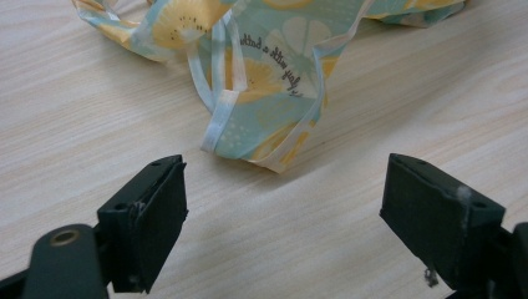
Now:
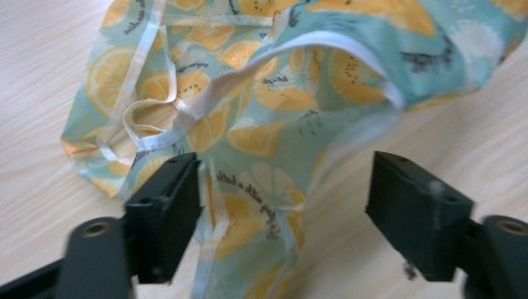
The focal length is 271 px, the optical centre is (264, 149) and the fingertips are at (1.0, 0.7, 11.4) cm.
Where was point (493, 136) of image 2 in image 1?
[512, 57]
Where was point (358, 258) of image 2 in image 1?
[370, 140]
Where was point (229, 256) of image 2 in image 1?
[251, 103]
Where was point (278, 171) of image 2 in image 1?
[315, 24]
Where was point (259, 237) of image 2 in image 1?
[281, 94]
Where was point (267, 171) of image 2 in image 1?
[301, 26]
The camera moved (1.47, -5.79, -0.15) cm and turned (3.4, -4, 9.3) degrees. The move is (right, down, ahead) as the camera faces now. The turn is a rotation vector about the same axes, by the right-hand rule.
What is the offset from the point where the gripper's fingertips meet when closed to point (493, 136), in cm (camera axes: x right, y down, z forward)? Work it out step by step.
Same point in image 1: (512, 57)
Lens distortion: small
With the camera's turn undone = (512, 57) rotated by (-3.4, 4, -9.3) degrees = (524, 27)
Parallax in y = 27 - 136 = -109 px
Pixels from centre = 27 - 149 = -122 px
Depth = (focal length * move down - pixels from centre * move ahead) / parallax = (271 * (-5.79) - (-122) * (-0.15)) / (-109) = (-1569.09 - 18.3) / (-109) = -1587.39 / (-109) = 14.6 cm
Right of the camera ~ 12.5 cm
Down from the camera ~ -0.7 cm
From the fingertips = (right, down, depth) - fingertips = (12.5, -0.7, 14.6) - (1.0, 0.7, 11.4) = (11.5, -1.4, 3.2) cm
Between the fingers? no
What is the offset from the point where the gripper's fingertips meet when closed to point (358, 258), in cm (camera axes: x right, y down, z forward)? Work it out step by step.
Same point in image 1: (370, 140)
Lens distortion: small
With the camera's turn undone = (370, 140) rotated by (-3.4, 4, -9.3) degrees = (390, 137)
Parallax in y = 137 - 258 = -121 px
Pixels from centre = 137 - 149 = -12 px
Depth = (focal length * move down - pixels from centre * move ahead) / parallax = (271 * (-5.79) - (-12) * (-0.15)) / (-121) = (-1569.09 - 1.8) / (-121) = -1570.89 / (-121) = 13.0 cm
Right of the camera = (x - centre x) * depth / focal length = (358 - 264) * 13.0 / 271 = 4.5 cm
Down from the camera = (y - centre y) * depth / focal length = (258 - 149) * 13.0 / 271 = 5.2 cm
From the fingertips = (right, down, depth) - fingertips = (4.5, 5.2, 13.0) - (1.0, 0.7, 11.4) = (3.5, 4.5, 1.6) cm
Between the fingers? no
